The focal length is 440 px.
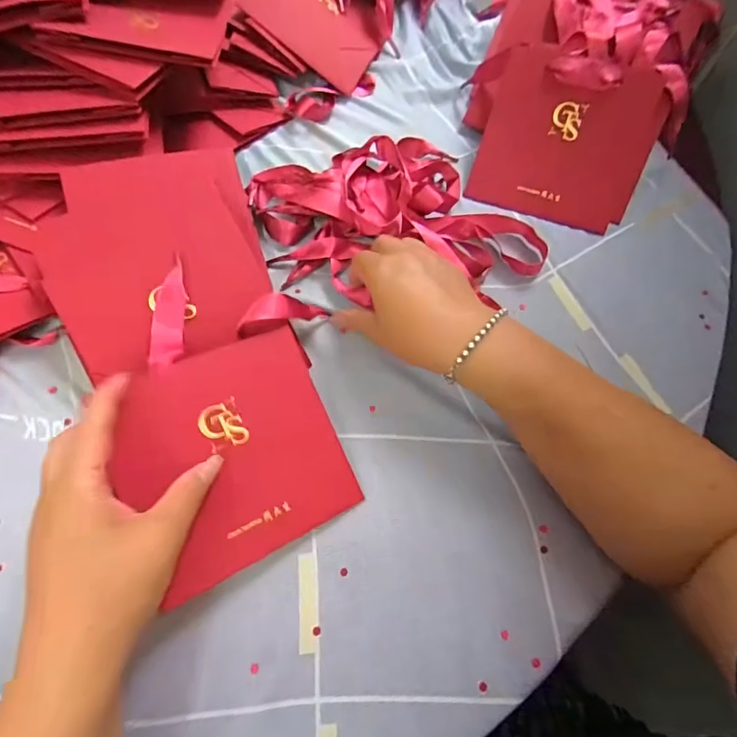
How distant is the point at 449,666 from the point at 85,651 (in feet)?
0.667

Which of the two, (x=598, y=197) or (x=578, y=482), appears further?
(x=598, y=197)

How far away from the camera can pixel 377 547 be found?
0.299 metres

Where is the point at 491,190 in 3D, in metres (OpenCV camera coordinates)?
(0.122, -0.177, 0.434)

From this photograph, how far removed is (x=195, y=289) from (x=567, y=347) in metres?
0.306

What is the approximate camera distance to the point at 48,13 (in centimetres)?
35.1

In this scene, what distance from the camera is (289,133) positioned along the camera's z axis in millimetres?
462

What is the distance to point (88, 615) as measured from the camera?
19.6 cm

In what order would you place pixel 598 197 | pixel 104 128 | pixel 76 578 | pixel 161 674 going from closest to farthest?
pixel 76 578 → pixel 161 674 → pixel 104 128 → pixel 598 197

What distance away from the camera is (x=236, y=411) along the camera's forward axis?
298 millimetres

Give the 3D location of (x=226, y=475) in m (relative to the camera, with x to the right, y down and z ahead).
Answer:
(-0.093, 0.071, 0.288)

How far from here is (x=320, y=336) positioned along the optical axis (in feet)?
1.201

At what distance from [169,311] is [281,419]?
112 mm

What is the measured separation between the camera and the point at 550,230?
1.398 feet

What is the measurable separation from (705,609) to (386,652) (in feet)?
0.612

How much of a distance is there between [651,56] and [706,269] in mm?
207

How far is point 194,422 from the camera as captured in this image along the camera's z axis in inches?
11.20

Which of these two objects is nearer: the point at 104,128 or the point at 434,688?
the point at 434,688

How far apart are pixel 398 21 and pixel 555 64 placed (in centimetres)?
24.6

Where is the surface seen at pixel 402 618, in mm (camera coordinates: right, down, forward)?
(22, 162, 284)

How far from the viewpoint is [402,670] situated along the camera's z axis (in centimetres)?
27.3

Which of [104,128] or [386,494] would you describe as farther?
[104,128]

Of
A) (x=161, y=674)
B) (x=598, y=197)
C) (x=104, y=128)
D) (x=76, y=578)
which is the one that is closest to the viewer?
(x=76, y=578)
